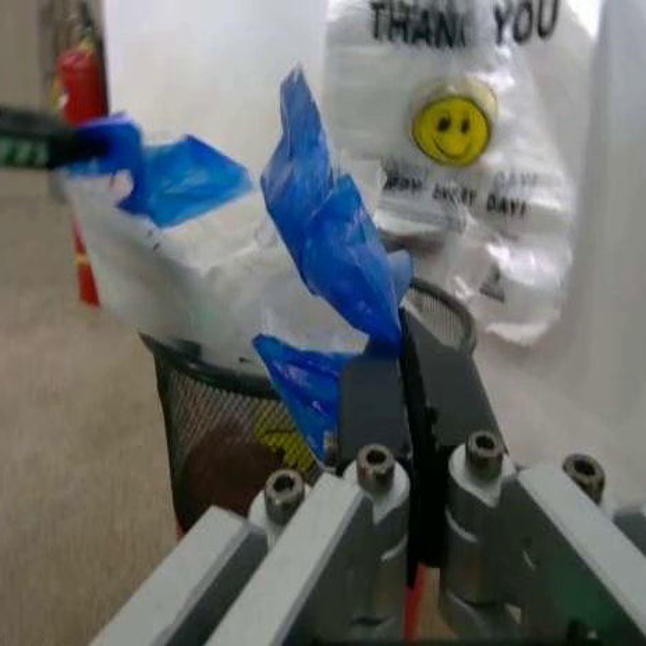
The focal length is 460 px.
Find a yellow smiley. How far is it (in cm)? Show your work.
Pixel: (451, 128)
Edge pixels: (426, 104), (478, 156)
Size in pixels = sqrt((478 - 426)^2 + (156 - 104)^2) = 74 px
Actual size: about 8.6 cm
Depth = focal length * actual size / size in pixels = 460 * 8.6 / 74 = 53.5 cm
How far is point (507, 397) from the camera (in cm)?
58.4
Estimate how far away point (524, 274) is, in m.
0.475
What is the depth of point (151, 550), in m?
0.516
